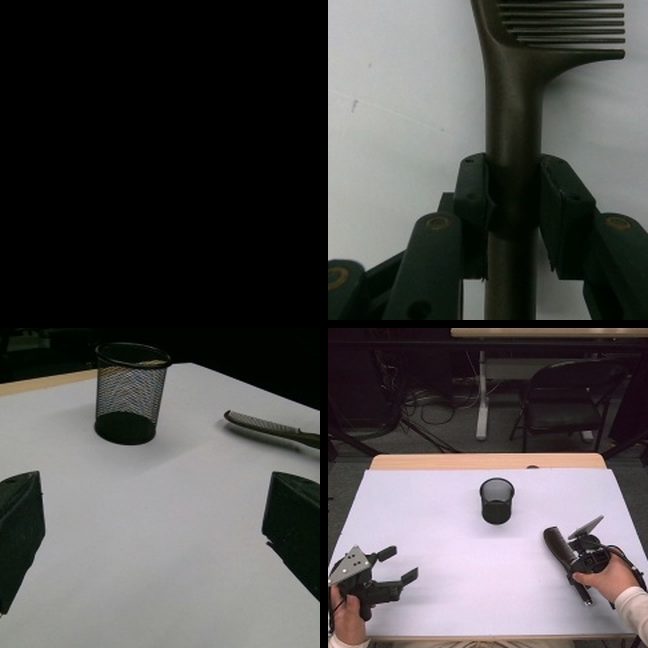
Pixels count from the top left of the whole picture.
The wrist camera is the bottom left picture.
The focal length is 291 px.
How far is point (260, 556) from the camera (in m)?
0.25
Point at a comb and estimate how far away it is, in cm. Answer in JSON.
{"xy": [266, 427], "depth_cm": 40.8}
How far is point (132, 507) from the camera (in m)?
0.28
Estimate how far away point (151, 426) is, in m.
0.36
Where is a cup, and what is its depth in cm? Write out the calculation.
Pixel: (131, 391)
Edge pixels: (96, 393), (161, 393)
Size in the image = 161 - 96 = 65 px
Real size ≈ 7.7 cm
Depth = focal length × real size / size in the image = 291 × 7.7 / 65 = 34.5 cm
